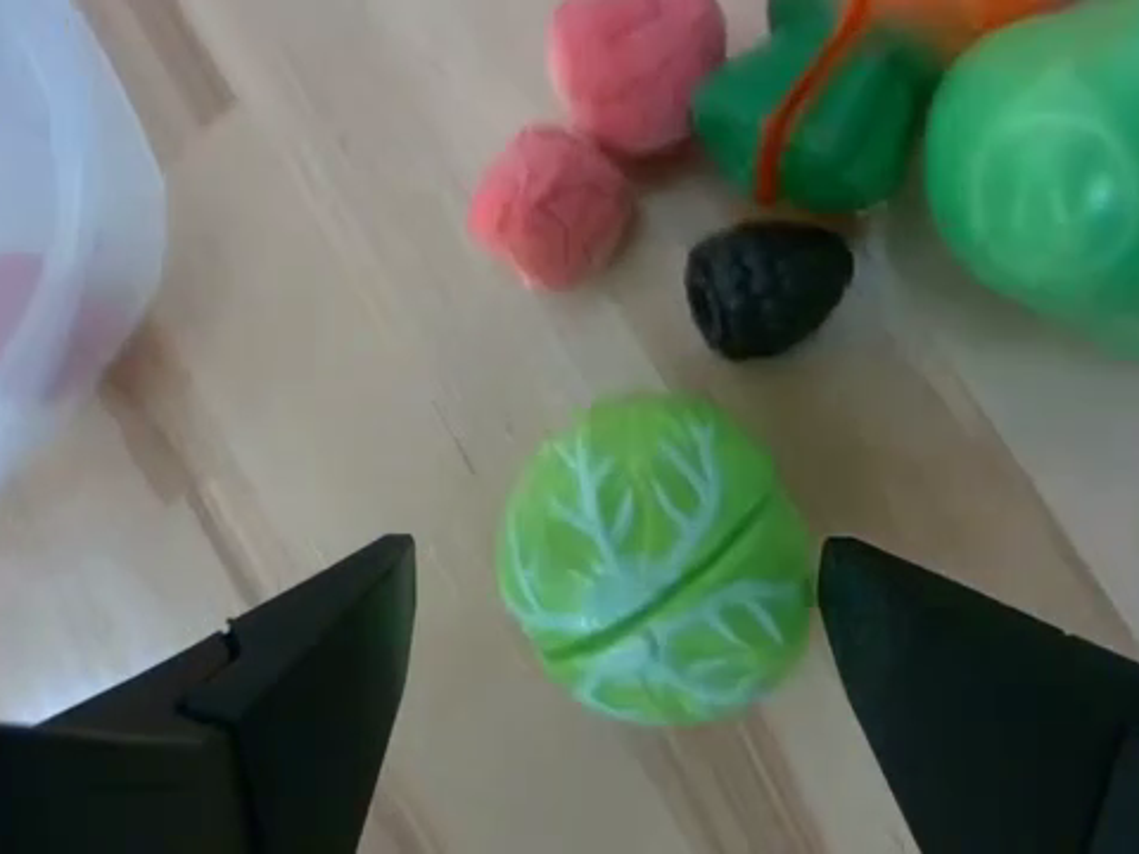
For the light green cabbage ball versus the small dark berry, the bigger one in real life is the light green cabbage ball.
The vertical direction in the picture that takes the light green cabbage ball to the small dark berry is up.
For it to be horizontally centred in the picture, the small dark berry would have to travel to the left.
